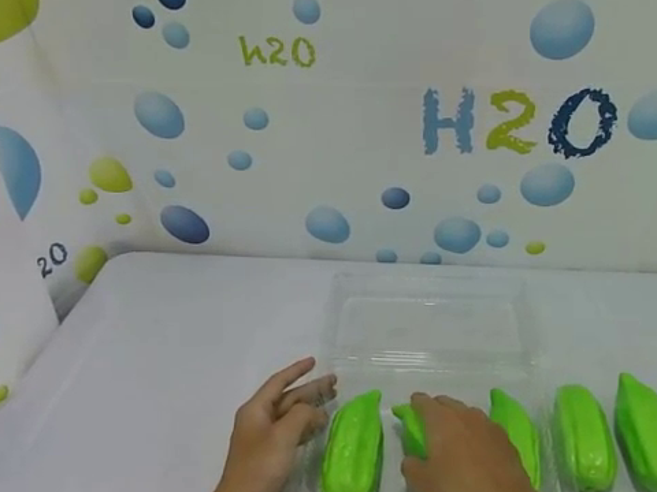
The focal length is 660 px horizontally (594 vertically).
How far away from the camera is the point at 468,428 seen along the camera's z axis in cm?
48.4

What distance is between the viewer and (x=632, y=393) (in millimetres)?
575

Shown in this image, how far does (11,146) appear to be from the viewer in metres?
0.717

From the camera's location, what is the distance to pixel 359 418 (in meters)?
0.568

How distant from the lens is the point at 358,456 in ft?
1.764

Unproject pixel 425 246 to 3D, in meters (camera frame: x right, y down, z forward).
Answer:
(0.122, 0.001, 0.809)

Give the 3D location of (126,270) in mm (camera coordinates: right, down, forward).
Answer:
(-255, 36, 853)

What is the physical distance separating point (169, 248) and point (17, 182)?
0.211 meters

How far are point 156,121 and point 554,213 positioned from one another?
18.24 inches

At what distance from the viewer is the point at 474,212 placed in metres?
0.771

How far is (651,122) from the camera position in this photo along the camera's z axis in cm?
66.3

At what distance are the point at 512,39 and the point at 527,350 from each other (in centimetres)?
35.2

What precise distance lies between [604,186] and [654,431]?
312 mm

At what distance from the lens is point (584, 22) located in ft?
1.932

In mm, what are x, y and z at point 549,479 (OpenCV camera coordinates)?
(180, 210, 514)

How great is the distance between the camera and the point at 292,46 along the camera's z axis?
0.664m
